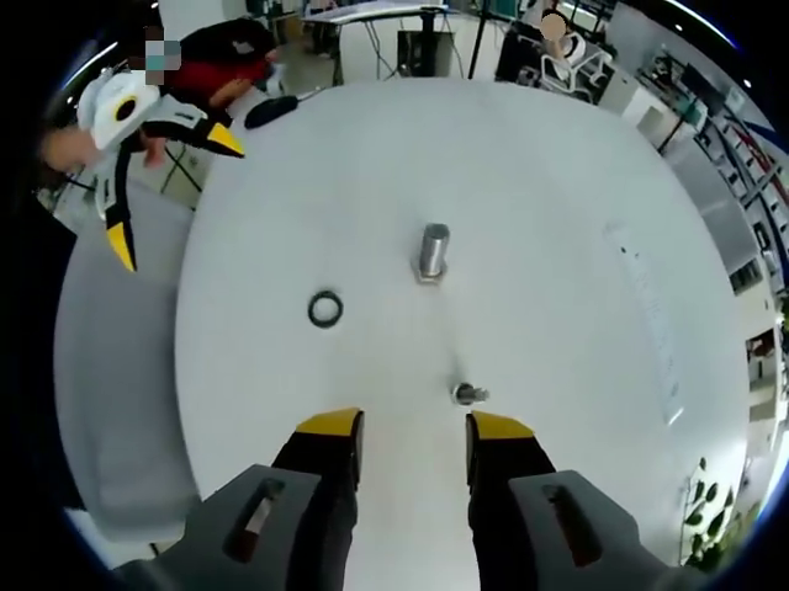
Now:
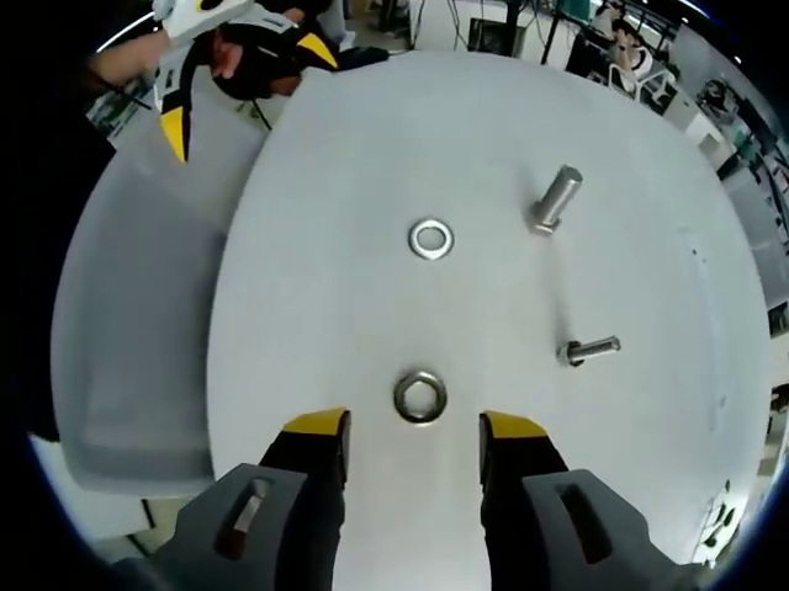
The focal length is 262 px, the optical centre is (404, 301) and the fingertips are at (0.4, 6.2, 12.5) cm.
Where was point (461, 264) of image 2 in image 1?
[353, 328]
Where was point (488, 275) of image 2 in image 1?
[377, 334]
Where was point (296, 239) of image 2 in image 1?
[225, 318]
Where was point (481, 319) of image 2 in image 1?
[374, 375]
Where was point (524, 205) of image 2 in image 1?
[413, 256]
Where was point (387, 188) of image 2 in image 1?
[289, 264]
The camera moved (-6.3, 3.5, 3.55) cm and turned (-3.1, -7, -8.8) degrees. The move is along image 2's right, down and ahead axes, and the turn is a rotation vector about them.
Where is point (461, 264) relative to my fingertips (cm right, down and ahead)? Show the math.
Match in image 1: (353, 328)
Lens distortion: small
Corrected for the turn = (353, 328) rotated by (3.1, 7, 8.8) degrees = (383, 308)
Shift in x = 383 - 461 = -78 px
Pixels from centre = 383 - 404 = -21 px
Depth = (focal length × move right - pixels from centre × move ahead) / shift = (262 × (-6.3) - (-21) × 3.55) / (-78) = (-1650.6 - (-74.55)) / (-78) = -1576.05 / (-78) = 20.2 cm
Right of the camera ≈ 4.5 cm
Down from the camera ≈ -3.0 cm
Offset = (right, down, depth) - fingertips = (4.5, -3.0, 20.2) - (0.4, 6.2, 12.5) = (4.1, -9.2, 7.7) cm
Between the fingers? no
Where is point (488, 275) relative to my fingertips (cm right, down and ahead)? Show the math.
Match in image 1: (377, 334)
Lens distortion: small
Corrected for the turn = (377, 334) rotated by (3.1, 7, 8.8) degrees = (405, 318)
Shift in x = 405 - 488 = -83 px
Pixels from centre = 405 - 404 = 1 px
Depth = (focal length × move right - pixels from centre × move ahead) / shift = (262 × (-6.3) - 1 × 3.55) / (-83) = (-1650.6 - 3.55) / (-83) = -1654.15 / (-83) = 19.9 cm
Right of the camera ≈ 6.7 cm
Down from the camera ≈ -2.1 cm
Offset = (right, down, depth) - fingertips = (6.7, -2.1, 19.9) - (0.4, 6.2, 12.5) = (6.3, -8.3, 7.4) cm
Between the fingers? no
